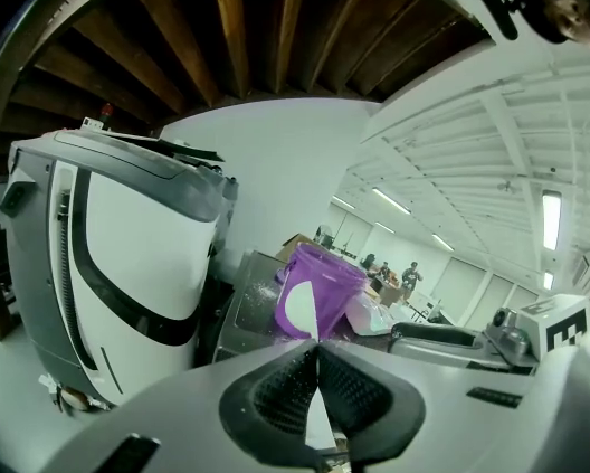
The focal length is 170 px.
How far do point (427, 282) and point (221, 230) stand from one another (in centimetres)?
603.9

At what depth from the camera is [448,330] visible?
13.3 centimetres

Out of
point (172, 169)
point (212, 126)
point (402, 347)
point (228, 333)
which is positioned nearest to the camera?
point (402, 347)

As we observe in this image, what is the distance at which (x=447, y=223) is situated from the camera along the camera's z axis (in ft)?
10.104

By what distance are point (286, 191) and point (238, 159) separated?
1.662ft

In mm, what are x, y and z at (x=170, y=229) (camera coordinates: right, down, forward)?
(-263, -19, 324)

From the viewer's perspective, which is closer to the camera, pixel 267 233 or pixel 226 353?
pixel 226 353

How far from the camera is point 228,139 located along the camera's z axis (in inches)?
53.44

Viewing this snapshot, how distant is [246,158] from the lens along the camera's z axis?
1.418 m

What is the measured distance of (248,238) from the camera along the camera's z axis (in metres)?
1.600

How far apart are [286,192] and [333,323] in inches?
54.02

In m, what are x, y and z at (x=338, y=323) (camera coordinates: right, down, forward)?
(0.115, 0.238, 0.414)

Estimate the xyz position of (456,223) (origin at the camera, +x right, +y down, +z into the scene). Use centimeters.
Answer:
(351.5, -40.2, 279.4)

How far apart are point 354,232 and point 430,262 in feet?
9.238

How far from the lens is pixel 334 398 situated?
0.070 metres

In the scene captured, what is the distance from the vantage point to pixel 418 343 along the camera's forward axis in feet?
0.334

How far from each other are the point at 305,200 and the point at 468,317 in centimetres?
558.7

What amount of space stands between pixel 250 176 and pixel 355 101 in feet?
4.142

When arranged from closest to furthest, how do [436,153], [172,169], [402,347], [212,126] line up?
[402,347] → [172,169] → [212,126] → [436,153]

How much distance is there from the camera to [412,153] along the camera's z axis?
2000mm

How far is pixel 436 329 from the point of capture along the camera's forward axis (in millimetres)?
139

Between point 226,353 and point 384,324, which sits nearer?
point 226,353

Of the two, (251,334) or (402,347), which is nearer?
(402,347)
